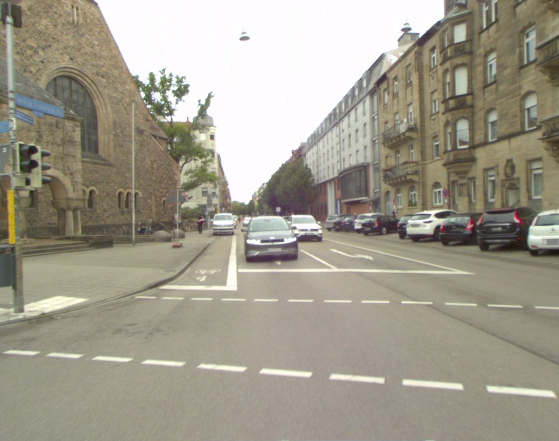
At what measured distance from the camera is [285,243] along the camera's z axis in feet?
52.3

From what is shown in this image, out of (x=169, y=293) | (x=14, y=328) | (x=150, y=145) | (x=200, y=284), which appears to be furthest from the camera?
(x=150, y=145)

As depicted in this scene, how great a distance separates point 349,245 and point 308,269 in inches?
428

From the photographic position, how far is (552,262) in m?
13.4

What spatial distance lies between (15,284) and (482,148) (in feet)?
89.5

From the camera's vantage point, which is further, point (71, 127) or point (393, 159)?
point (393, 159)

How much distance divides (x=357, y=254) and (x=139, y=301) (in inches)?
432

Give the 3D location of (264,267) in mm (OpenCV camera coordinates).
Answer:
(-484, 1590, 14514)

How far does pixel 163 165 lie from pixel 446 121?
87.9 ft

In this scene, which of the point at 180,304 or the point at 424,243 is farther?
the point at 424,243

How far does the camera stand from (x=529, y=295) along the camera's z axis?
8564mm

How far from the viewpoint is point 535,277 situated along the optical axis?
11.0 m

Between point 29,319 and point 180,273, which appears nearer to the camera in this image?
point 29,319

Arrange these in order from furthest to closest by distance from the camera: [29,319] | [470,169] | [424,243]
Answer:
[470,169]
[424,243]
[29,319]

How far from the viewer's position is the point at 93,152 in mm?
33937

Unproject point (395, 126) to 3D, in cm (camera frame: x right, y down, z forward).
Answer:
(1135, -915, 4202)

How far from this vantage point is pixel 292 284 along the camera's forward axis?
1135cm

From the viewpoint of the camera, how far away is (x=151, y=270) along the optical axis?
45.8 feet

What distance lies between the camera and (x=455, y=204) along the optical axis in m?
31.8

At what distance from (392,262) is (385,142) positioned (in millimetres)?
28907

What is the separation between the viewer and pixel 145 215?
3889 centimetres

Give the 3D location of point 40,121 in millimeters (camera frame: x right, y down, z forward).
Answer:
(-4807, -1985, 8817)

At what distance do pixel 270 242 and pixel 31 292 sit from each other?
23.8ft
